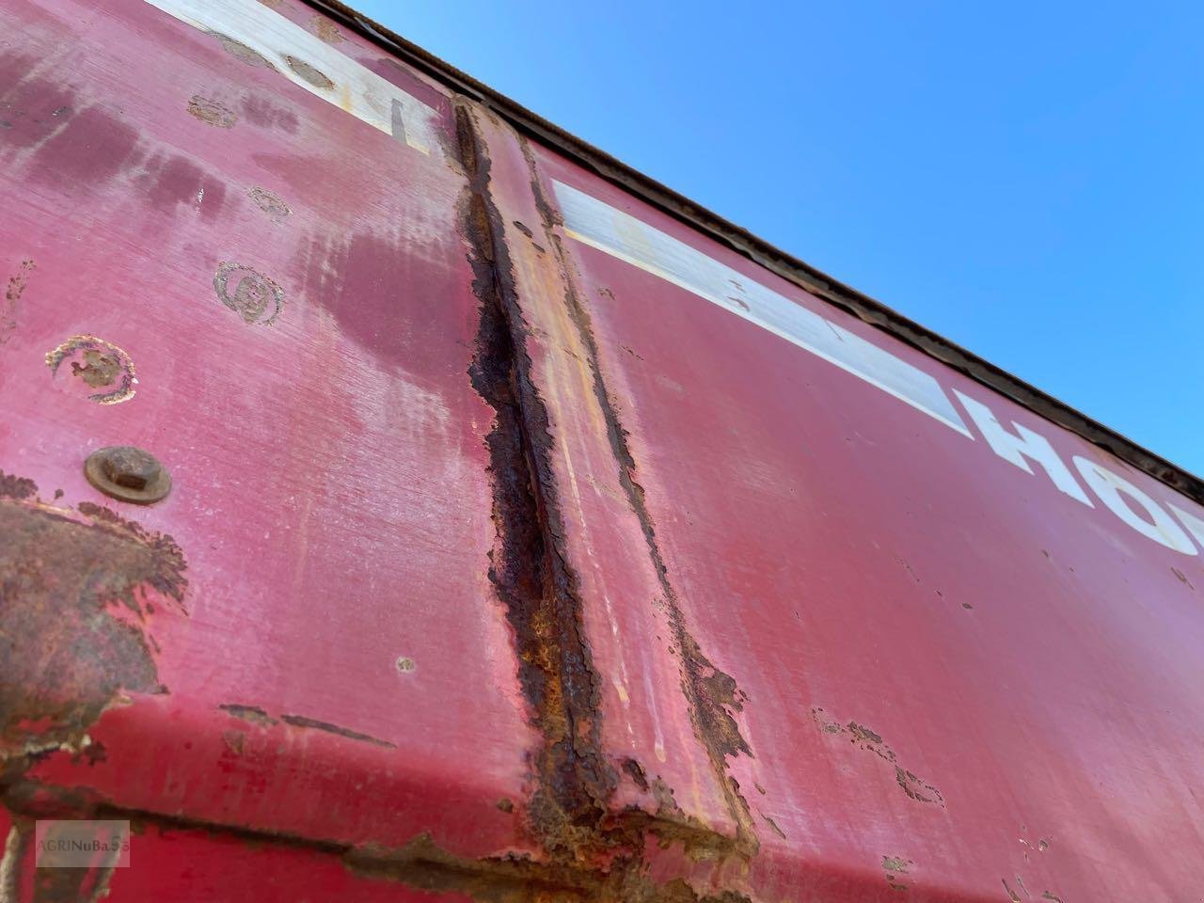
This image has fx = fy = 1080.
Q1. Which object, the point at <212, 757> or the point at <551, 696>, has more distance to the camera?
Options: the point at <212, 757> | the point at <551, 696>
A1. the point at <551, 696>

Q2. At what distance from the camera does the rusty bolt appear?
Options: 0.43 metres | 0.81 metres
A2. 0.43 metres

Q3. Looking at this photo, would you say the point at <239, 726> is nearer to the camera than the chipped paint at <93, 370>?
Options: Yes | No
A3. Yes

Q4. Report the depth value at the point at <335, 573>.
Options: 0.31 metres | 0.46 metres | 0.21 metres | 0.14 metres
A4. 0.46 metres

